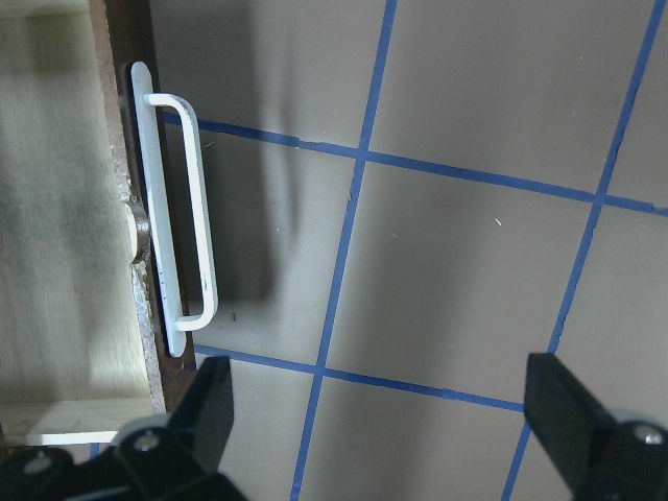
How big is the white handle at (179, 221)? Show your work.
Real span: about 16.3 cm
Opposite edges: (163, 94), (193, 330)
Span in pixels = sqrt((193 - 163)^2 + (330 - 94)^2) = 238 px
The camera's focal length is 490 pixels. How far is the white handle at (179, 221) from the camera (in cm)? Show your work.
Distance = focal length * real span / span in pixels = 490 * 16.3 / 238 = 33.6 cm
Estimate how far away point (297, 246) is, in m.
0.502
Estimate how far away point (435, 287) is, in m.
0.507
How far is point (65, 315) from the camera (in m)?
0.443
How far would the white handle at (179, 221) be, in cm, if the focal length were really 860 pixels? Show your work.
Distance = focal length * real span / span in pixels = 860 * 16.3 / 238 = 58.9 cm
